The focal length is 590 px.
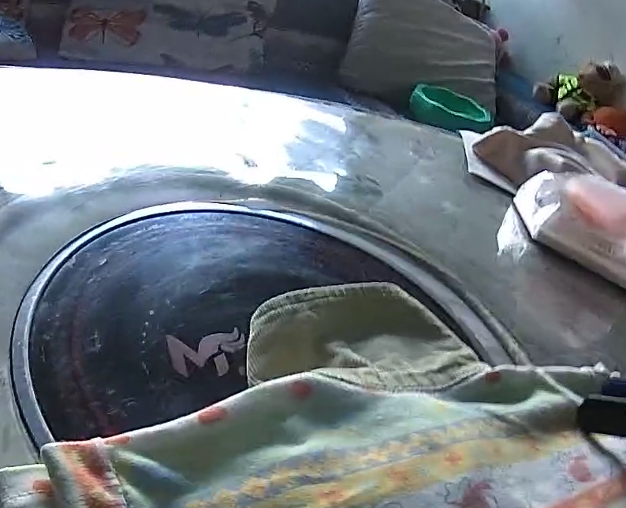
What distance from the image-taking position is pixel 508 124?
2077 millimetres

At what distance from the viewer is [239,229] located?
0.33 metres

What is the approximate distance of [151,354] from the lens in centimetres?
22.7

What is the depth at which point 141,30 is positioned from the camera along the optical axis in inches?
61.50

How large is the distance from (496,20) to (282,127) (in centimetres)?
232.3

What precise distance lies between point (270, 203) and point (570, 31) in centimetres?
219.0

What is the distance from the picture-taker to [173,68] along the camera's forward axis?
5.285ft

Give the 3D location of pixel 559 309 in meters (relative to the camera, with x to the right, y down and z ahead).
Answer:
(0.178, 0.032, 0.396)

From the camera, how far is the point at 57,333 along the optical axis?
0.22m

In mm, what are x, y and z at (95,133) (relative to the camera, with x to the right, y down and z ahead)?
(-142, -86, 372)

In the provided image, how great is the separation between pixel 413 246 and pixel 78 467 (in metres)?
0.27

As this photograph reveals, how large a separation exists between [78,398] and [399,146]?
1.360 ft

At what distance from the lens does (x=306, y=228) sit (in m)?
0.35

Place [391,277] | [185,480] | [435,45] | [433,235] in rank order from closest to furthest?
[185,480], [391,277], [433,235], [435,45]

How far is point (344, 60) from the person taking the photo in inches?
75.30

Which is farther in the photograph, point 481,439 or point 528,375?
point 528,375

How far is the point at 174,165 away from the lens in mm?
367

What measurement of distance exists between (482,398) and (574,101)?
6.516ft

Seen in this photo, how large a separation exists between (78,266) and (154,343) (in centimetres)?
5.9

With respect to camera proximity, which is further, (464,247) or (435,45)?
(435,45)

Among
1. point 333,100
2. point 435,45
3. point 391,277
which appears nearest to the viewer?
point 391,277

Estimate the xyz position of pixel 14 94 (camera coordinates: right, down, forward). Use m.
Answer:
(-0.217, -0.132, 0.394)
